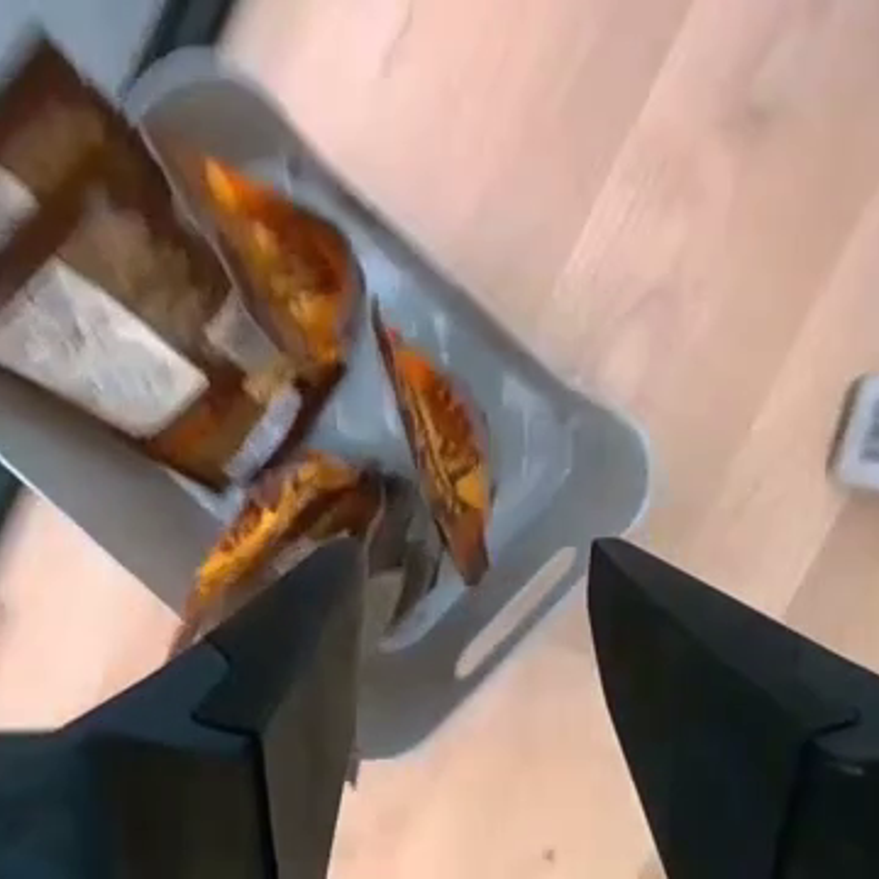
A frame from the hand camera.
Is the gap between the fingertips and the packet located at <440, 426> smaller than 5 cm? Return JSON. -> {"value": false}
